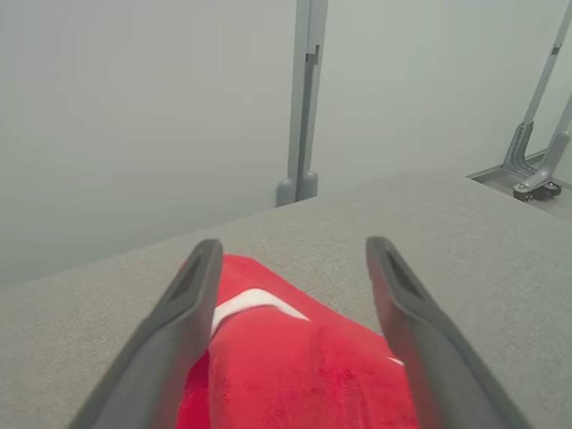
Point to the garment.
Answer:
(301, 386)

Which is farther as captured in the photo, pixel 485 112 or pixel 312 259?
pixel 485 112

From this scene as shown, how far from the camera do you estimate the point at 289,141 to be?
0.75m

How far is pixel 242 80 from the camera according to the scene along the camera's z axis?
632 mm

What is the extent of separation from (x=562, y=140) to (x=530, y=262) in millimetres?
1049

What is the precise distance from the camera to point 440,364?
6.4 cm

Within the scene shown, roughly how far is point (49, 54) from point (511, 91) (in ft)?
3.93

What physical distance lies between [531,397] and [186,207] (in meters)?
0.59

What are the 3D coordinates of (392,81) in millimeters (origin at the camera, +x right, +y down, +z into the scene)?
(237, -296, 816)

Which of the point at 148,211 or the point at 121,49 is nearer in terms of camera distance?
the point at 121,49

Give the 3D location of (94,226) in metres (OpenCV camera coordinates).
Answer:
(-0.312, 0.019, 0.609)

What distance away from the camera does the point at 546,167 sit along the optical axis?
1205mm

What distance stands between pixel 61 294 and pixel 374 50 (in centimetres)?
70.1

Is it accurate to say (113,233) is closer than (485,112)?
Yes

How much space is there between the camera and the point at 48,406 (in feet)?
0.72

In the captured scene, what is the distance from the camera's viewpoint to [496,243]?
397 millimetres

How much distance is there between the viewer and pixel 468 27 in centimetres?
86.3

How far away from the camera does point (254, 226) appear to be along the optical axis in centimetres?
41.6
